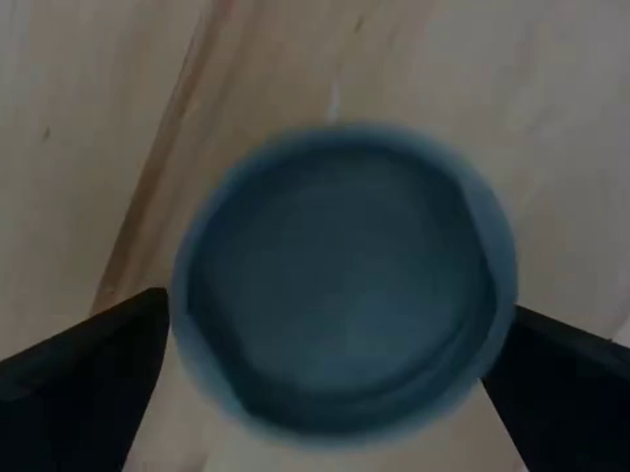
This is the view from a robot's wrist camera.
**I'd like to know how much farther the point at [541, 255] is than the teal fish tin at [345, 275] from where the camera is. In millimetres, please.**
30 mm

**Is the point at [133, 413] less than 60 mm away from where the picture was taken? Write 1 for yes and 0 for no.**
0

**Give the depth of the point at [608, 47] relative to the camera. In millimetres, please.**
107 mm

**I'm wondering how far the point at [109, 264] is from the teal fish tin at [345, 275]. In millimetres, please.**
62 mm

